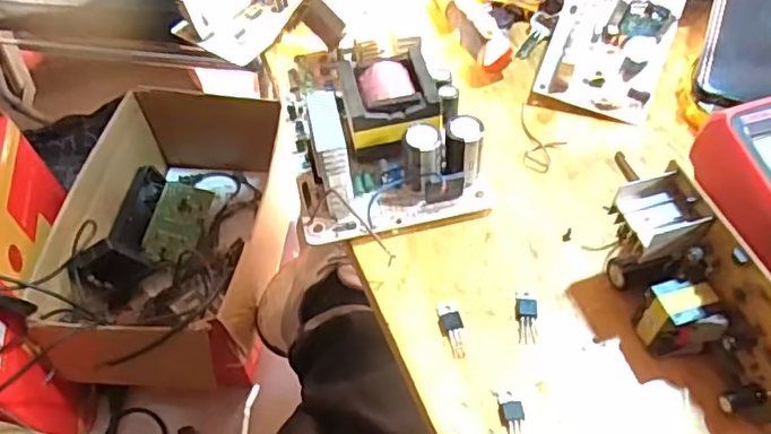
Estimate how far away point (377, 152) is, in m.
0.339
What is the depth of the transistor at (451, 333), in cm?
32.3
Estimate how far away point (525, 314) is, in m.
0.322
